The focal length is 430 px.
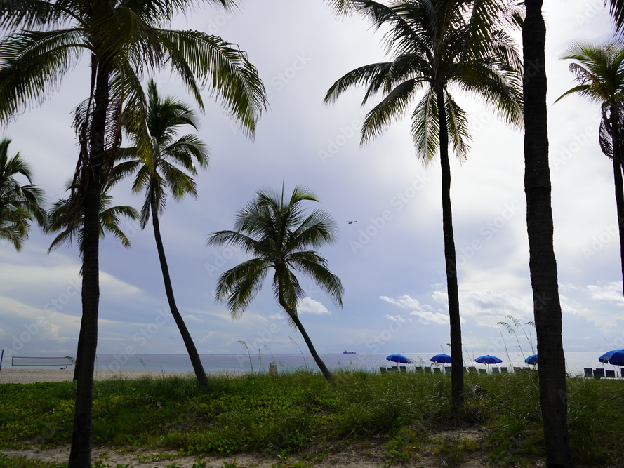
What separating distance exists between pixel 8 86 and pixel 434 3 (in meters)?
8.70

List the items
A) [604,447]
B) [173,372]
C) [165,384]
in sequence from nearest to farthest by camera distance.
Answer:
1. [604,447]
2. [165,384]
3. [173,372]

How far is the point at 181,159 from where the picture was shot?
16.0 meters

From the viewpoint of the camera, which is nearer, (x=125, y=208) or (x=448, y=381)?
(x=448, y=381)

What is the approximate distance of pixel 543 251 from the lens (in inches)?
196

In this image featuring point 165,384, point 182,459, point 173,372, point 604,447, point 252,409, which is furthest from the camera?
point 173,372

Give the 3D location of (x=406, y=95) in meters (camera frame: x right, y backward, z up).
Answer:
(2.44, -11.28, 3.60)

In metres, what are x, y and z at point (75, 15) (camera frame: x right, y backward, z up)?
(-3.99, -7.30, 3.68)

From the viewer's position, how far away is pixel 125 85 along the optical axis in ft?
22.9

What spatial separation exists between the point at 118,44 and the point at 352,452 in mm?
7197

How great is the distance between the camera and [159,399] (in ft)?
38.7

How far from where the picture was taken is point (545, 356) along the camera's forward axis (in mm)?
4800

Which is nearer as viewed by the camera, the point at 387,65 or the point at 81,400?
the point at 81,400

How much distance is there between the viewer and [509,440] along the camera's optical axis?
680cm

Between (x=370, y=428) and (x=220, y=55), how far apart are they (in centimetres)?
726

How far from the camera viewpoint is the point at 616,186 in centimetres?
1041

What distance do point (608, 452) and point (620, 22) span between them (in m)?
6.08

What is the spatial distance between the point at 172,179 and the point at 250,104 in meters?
8.72

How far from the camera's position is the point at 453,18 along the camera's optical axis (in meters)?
6.88

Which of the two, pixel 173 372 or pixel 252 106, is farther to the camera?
pixel 173 372

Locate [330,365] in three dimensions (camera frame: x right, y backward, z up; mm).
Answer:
(880, -20223, -6157)

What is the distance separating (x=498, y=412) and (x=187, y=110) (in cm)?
1340

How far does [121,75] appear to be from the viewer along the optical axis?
625 cm
